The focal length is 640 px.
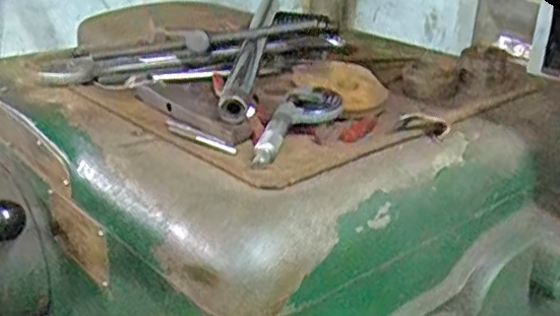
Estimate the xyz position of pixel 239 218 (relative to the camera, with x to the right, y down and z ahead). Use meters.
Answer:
(-0.026, 0.039, 0.408)

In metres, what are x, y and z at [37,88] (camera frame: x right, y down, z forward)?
(-0.233, -0.066, 0.611)

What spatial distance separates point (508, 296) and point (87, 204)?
0.360 m

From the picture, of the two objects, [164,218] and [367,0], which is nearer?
[164,218]

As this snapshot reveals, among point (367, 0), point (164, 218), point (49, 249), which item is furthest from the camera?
point (367, 0)

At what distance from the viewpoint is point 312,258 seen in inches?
15.94

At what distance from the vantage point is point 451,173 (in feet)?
1.646

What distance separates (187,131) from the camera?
53.2cm

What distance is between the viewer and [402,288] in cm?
48.1

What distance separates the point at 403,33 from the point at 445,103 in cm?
146.3

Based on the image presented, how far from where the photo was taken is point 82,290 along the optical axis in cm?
62.5

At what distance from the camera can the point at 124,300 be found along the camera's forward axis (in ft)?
1.672

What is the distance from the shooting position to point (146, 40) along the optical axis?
0.760 m

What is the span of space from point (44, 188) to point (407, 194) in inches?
12.48

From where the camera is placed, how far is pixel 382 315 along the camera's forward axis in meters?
0.474

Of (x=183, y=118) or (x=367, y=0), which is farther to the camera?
(x=367, y=0)

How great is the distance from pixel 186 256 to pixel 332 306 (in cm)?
10.3

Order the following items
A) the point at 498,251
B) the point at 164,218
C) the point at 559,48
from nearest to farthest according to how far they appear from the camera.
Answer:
the point at 164,218, the point at 498,251, the point at 559,48

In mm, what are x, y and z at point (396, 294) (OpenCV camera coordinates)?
(87, 101, 477)

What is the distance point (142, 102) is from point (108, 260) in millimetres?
167

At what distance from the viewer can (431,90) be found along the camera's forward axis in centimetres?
63.4

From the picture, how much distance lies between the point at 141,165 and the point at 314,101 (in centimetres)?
16.9
